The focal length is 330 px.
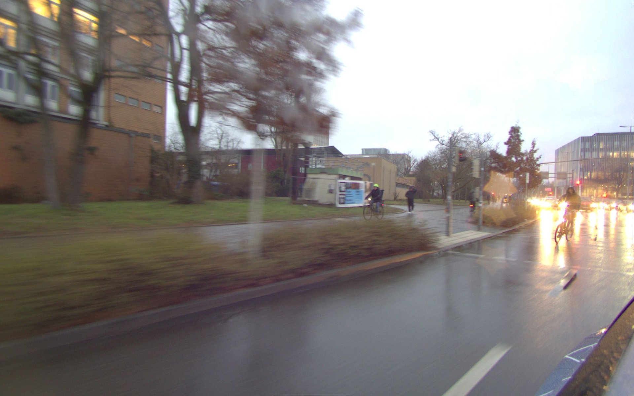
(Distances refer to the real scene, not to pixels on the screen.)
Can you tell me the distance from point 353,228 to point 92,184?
20497 mm

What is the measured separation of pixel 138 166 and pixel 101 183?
2906 mm

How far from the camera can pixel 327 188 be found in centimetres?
2300

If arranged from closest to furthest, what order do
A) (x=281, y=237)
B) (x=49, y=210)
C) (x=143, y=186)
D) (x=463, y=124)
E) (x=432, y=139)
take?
1. (x=281, y=237)
2. (x=49, y=210)
3. (x=143, y=186)
4. (x=463, y=124)
5. (x=432, y=139)

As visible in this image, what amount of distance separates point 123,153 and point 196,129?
942 cm

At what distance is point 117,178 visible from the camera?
22.6 metres

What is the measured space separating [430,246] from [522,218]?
12759mm

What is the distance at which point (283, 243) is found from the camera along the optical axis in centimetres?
650

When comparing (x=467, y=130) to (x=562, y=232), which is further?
(x=467, y=130)

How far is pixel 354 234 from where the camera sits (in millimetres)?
7128

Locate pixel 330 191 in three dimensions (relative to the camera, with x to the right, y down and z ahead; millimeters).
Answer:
(1111, -145, 21163)

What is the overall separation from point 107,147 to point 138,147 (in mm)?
2241

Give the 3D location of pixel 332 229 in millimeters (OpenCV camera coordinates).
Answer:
(451, 764, 7395)

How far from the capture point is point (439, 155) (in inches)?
1515

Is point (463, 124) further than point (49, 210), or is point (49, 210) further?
point (463, 124)

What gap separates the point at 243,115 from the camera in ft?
19.2

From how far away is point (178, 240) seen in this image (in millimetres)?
4669

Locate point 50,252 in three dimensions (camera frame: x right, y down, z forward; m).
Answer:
(-3.18, 0.69, 3.98)

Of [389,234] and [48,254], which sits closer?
[48,254]

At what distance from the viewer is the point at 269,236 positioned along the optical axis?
639cm

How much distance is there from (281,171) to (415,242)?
134 ft

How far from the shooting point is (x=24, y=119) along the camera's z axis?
17.7 m

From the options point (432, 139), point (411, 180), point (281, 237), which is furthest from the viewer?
point (411, 180)
